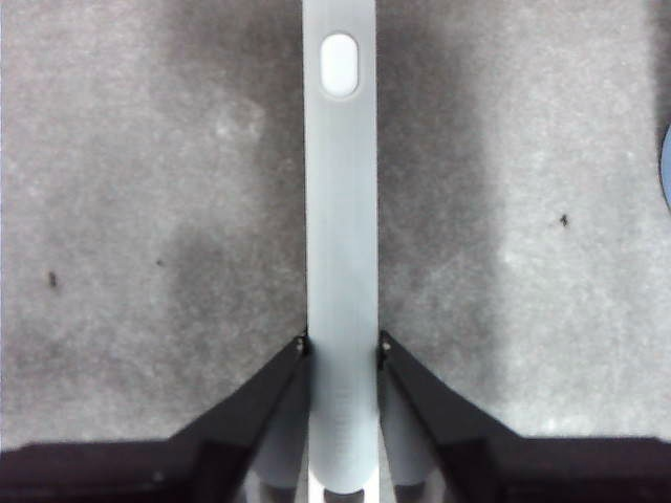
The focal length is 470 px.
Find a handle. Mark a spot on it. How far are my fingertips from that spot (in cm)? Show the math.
Where the fingertips would meet: at (343, 348), depth ~ 13.3 cm
Handle: at (341, 210), depth ~ 11.2 cm
Ahead = object depth - fingertip depth = 11.2 - 13.3 = -2.1 cm
Right of the fingertips ~ 0.0 cm
Down from the fingertips ~ -3.7 cm
Straight-line distance = sqrt(ahead**2 + right**2 + down**2) = sqrt((-2.1)**2 + 0.0**2 + (-3.7)**2) = 4.3 cm
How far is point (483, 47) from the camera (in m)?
0.143
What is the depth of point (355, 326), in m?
0.114
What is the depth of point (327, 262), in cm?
11.3
